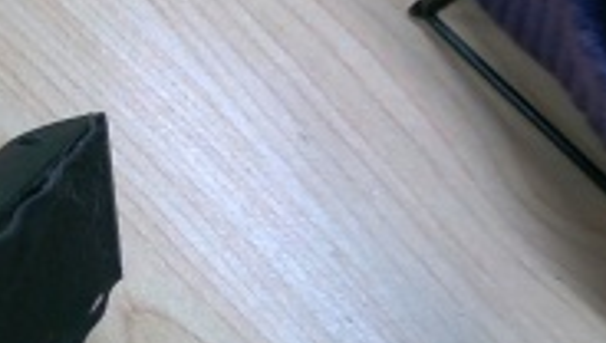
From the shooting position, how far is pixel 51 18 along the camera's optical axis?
8.11 inches

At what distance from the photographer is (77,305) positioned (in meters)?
0.09

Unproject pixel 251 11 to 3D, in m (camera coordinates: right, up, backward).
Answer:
(-0.014, 0.047, -0.206)

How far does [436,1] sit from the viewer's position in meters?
0.20

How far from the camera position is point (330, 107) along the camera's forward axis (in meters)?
0.19

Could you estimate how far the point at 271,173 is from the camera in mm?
184

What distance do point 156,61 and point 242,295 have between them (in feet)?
0.23

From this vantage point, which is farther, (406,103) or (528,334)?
(406,103)

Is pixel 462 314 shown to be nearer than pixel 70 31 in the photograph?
Yes

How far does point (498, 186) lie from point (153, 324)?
0.09m

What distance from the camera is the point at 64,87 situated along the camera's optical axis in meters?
0.20

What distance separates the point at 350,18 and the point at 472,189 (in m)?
0.06

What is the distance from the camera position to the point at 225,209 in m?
0.18

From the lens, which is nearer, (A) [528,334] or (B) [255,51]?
(A) [528,334]

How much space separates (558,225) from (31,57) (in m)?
0.15

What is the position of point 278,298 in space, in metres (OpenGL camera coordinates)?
(-0.005, -0.029, -0.171)

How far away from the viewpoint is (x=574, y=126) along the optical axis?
0.19m

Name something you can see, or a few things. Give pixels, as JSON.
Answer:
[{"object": "rack wire", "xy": [554, 136]}]
